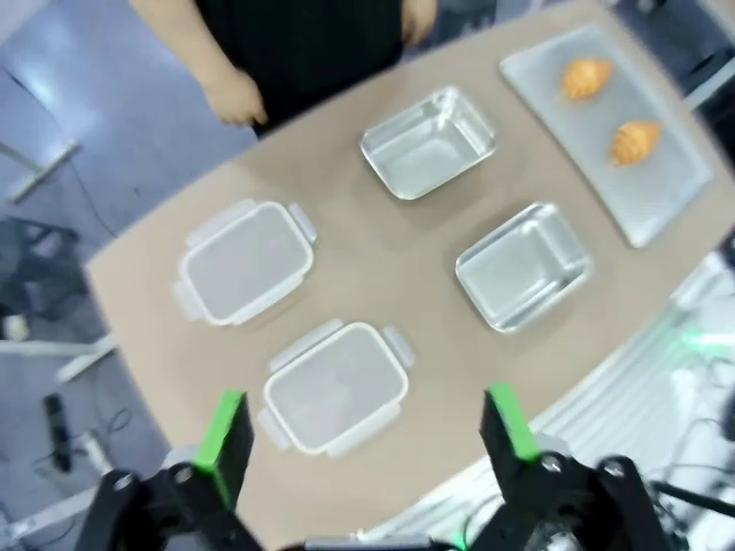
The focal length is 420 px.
**Distance of pixel (601, 288) relative to pixel (614, 193) (centimeters)? Reply in plain English.**
Around 17.5 centimeters.

**Distance of pixel (261, 68) relative to pixel (246, 343) (centimeters)? Reply in plain English.**
Around 46.4 centimeters.

**Distance of pixel (432, 207) relative to pixel (216, 53) (centimeters)? Reply in plain English.**
Around 42.6 centimeters.

**More than 34 centimeters between the camera and pixel (614, 193)? Write 1 for yes and 0 for no.**
1

**So how far away from us is pixel (261, 68) in this picture (centimeters)? Reply in plain English.**
64.2 centimeters from the camera.

**If I'm looking through this camera, how far away is pixel (601, 288) (centimeters)? Reply in plain English.**
Somewhere near 60.0 centimeters.

